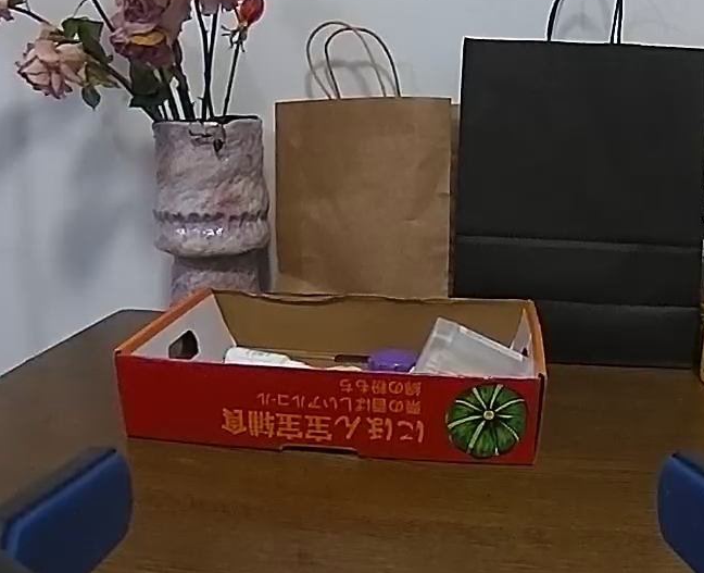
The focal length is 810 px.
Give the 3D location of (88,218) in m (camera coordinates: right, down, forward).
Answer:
(-0.355, -0.090, 1.046)

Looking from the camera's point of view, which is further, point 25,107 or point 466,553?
point 25,107

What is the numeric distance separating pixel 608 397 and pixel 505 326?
13.0cm

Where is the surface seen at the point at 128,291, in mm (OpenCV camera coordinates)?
(-299, 8, 1056)

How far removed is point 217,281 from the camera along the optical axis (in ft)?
2.960

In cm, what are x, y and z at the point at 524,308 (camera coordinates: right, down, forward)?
(16.7, 2.2, 77.4)

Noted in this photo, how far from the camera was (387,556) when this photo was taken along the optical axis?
471mm

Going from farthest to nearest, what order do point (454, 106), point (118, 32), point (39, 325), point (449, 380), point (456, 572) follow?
point (39, 325)
point (454, 106)
point (118, 32)
point (449, 380)
point (456, 572)

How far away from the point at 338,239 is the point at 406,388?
34.5cm

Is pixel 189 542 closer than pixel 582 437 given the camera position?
Yes

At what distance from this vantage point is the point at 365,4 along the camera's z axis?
2.954 feet

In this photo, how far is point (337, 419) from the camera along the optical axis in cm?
59.8

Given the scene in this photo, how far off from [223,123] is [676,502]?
780 millimetres

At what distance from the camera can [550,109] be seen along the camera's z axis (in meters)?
0.779

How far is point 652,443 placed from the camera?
0.617 metres

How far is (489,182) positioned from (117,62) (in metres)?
0.456

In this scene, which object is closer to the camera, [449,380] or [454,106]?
[449,380]

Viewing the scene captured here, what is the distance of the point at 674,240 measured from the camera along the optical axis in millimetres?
767

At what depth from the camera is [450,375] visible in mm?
579

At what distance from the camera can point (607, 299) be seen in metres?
0.795

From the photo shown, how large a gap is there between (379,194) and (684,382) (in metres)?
0.380

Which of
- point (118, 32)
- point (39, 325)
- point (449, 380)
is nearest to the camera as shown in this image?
point (449, 380)

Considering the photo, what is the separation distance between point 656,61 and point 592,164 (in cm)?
12.4
